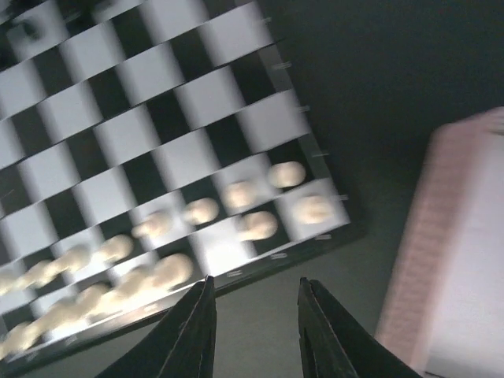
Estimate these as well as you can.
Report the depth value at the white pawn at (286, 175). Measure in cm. The white pawn at (286, 175) is at a depth of 19.8 cm.
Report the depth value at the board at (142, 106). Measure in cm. The board at (142, 106) is at a depth of 21.0 cm.
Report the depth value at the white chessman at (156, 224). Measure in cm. The white chessman at (156, 224) is at a depth of 19.9 cm.
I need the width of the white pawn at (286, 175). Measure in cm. The white pawn at (286, 175) measures 1.6 cm across.
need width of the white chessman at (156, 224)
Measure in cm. Side to side, the width of the white chessman at (156, 224) is about 1.4 cm.
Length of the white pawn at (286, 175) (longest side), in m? The true length of the white pawn at (286, 175), not its pixel size, is 0.024 m.
